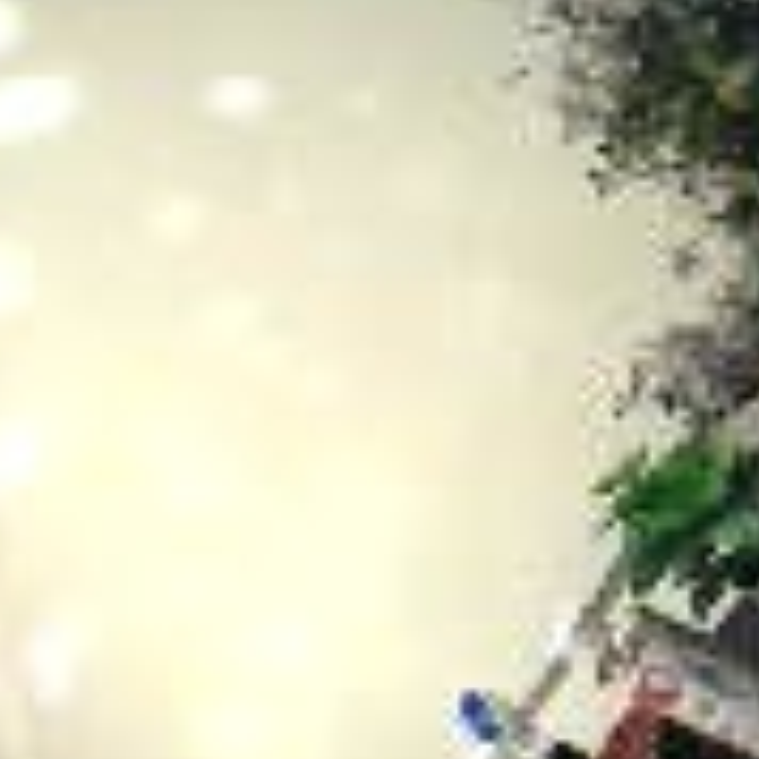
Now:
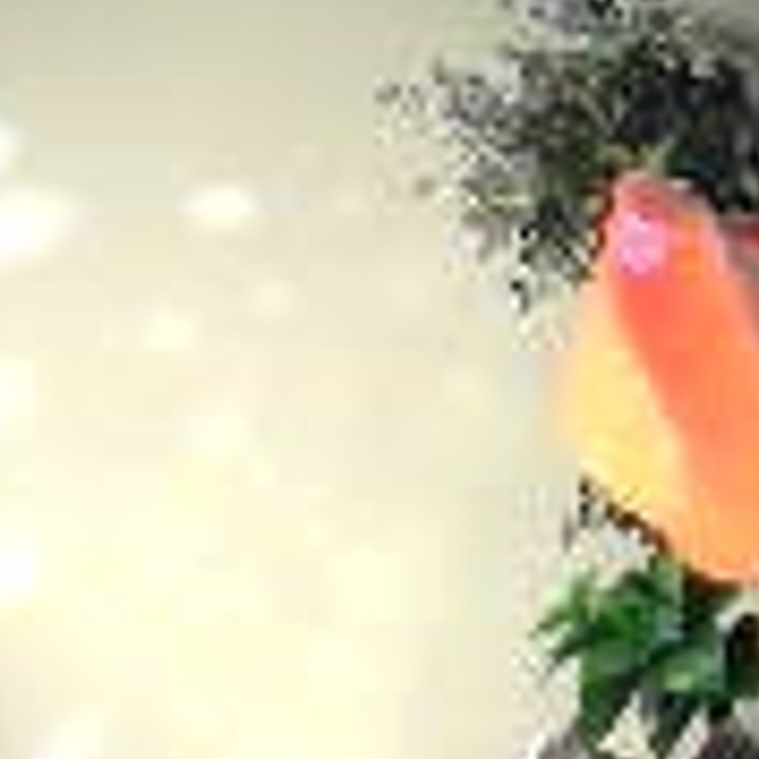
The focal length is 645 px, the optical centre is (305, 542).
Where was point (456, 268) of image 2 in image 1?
[531, 157]
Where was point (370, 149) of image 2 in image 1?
[452, 45]
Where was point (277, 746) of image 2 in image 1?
[301, 616]
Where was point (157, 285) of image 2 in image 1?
[217, 153]
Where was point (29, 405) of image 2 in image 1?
[70, 271]
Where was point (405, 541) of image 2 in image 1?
[449, 416]
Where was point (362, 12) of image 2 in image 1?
out of view
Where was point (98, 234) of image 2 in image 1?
[156, 100]
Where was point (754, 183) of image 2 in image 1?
out of view
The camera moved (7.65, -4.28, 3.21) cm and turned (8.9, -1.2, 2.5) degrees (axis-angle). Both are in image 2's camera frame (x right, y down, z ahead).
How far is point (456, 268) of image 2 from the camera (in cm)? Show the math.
In image 1: (531, 157)
Lens distortion: too large to triangulate
Depth by eye ≈ 63.3 cm
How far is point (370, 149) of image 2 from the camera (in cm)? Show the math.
In image 1: (452, 45)
Lens distortion: too large to triangulate
Depth by eye ≈ 61.3 cm
